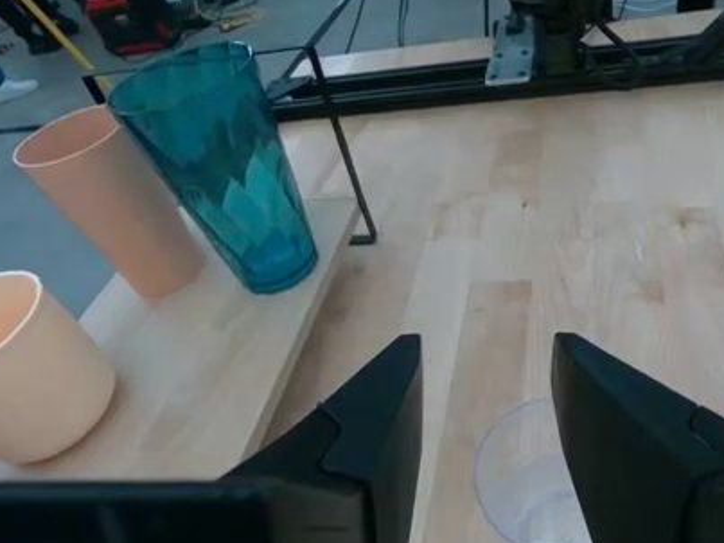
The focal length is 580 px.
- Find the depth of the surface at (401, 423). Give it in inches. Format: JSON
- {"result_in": 3}
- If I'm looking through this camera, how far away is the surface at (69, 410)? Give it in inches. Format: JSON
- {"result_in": 14}
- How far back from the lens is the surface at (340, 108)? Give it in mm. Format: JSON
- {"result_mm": 711}
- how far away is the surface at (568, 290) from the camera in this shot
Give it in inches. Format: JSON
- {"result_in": 16}
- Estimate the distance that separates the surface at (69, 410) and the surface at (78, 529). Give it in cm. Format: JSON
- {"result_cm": 36}
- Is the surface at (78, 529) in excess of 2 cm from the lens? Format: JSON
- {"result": true}
